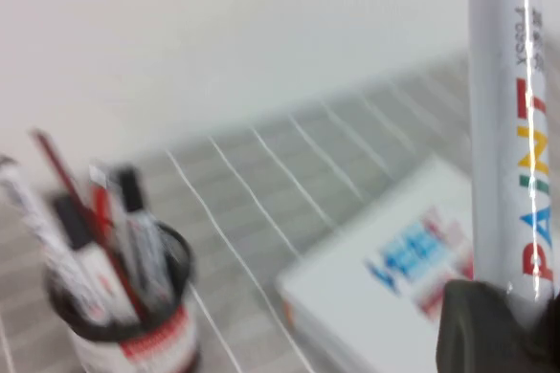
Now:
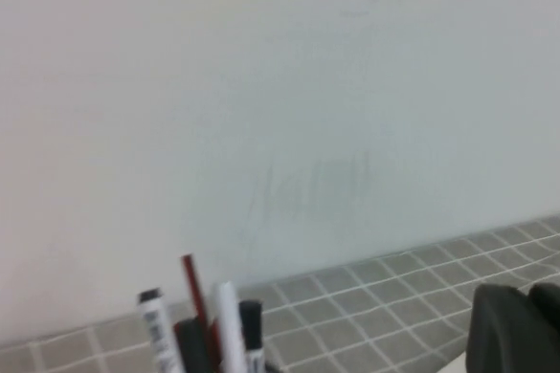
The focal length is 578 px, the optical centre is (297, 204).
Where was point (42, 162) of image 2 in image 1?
out of view
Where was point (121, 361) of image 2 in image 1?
hidden
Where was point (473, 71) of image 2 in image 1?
out of view
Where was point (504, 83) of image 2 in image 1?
out of view
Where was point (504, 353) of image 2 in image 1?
on the gripper
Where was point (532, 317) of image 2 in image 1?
on the gripper
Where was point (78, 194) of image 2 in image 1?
out of view
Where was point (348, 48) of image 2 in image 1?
out of view
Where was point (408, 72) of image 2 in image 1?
out of view
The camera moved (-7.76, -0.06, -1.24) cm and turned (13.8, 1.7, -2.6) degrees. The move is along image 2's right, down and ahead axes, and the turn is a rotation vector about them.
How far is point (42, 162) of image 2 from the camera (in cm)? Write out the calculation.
Same point in image 1: out of view, so can't triangulate
Depth ≈ 45.3 cm
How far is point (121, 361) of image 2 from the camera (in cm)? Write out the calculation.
Same point in image 1: hidden, so can't triangulate
Depth ≈ 52.5 cm
